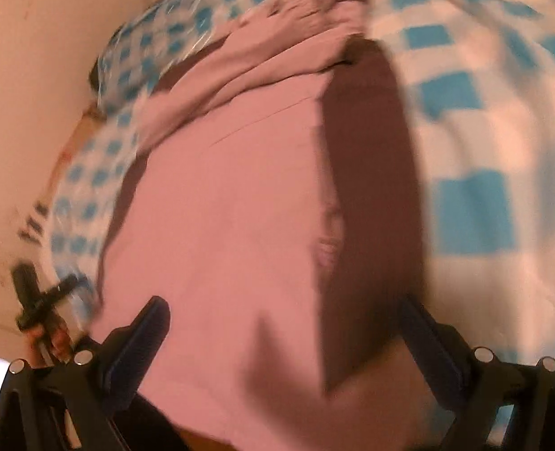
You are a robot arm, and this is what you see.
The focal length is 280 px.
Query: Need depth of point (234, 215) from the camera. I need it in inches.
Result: Maybe 10 inches.
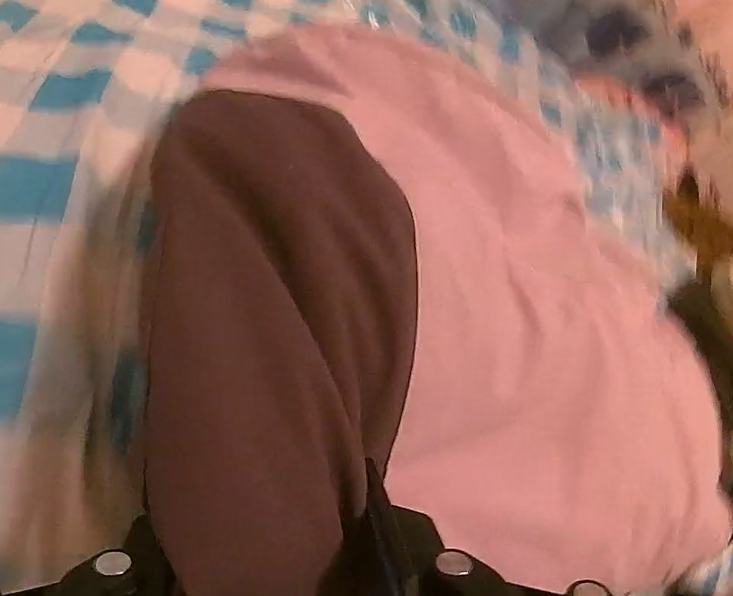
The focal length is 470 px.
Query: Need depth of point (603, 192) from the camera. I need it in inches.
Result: Maybe 35 inches.
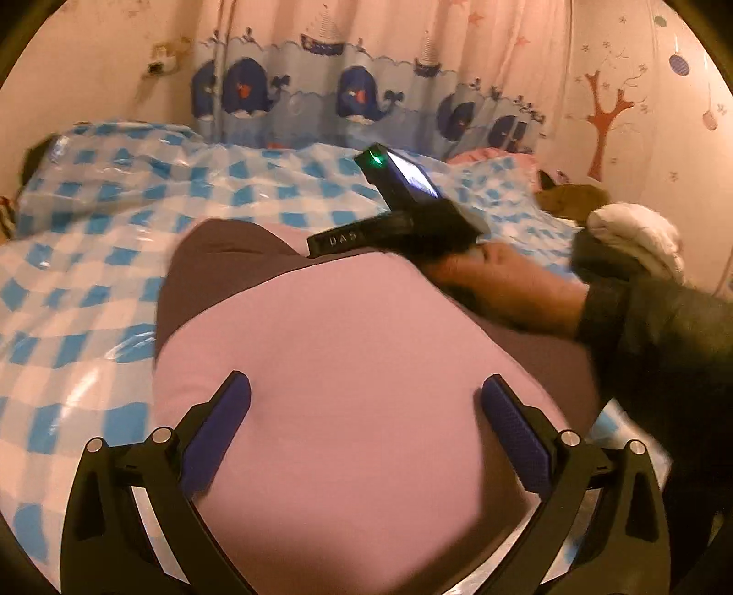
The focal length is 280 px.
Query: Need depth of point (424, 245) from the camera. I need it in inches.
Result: Maybe 8 inches.
